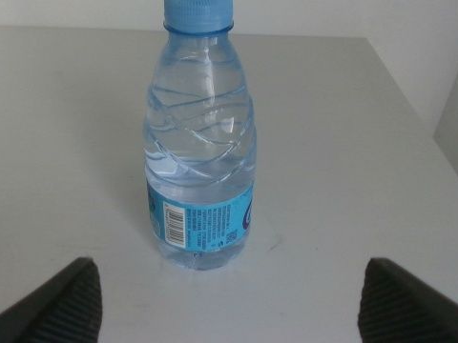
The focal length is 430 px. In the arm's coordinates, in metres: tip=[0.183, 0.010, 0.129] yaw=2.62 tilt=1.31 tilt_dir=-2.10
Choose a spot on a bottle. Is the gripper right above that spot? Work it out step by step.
Bottle: pixel (198, 128)
Where the gripper would land: below the image
Error right in the image ≈ -0.013 m
Error up in the image ≈ 0.109 m
Image right, in the arm's axes = (cos(yaw), sin(yaw)) = (cos(2.62), sin(2.62)) = (-0.867, 0.498)
Image up, in the arm's axes = (-sin(yaw), cos(yaw)) = (-0.498, -0.867)
Move = error right × image right + error up × image up = -0.013 × (-0.867, 0.498) + 0.109 × (-0.498, -0.867) = (-0.043, -0.101) m
Target = tip + move = (0.183, 0.010) + (-0.043, -0.101) = (0.140, -0.091) m
Distance to move = √((-0.043)² + (-0.101)²) = 0.110 m
Lined up (within 0.02 m)? 0.110 ≥ 0.02, so no
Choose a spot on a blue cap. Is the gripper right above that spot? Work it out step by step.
Blue cap: pixel (193, 15)
Where the gripper would land: below the image
Error right in the image ≈ -0.017 m
Error up in the image ≈ 0.115 m
Image right, in the arm's axes = (cos(yaw), sin(yaw)) = (cos(2.62), sin(2.62)) = (-0.867, 0.498)
Image up, in the arm's axes = (-sin(yaw), cos(yaw)) = (-0.498, -0.867)
Move = error right × image right + error up × image up = -0.017 × (-0.867, 0.498) + 0.115 × (-0.498, -0.867) = (-0.043, -0.108) m
Target = tip + move = (0.183, 0.010) + (-0.043, -0.108) = (0.140, -0.098) m
Distance to move = √((-0.043)² + (-0.108)²) = 0.116 m
Lined up (within 0.02 m)? 0.116 ≥ 0.02, so no
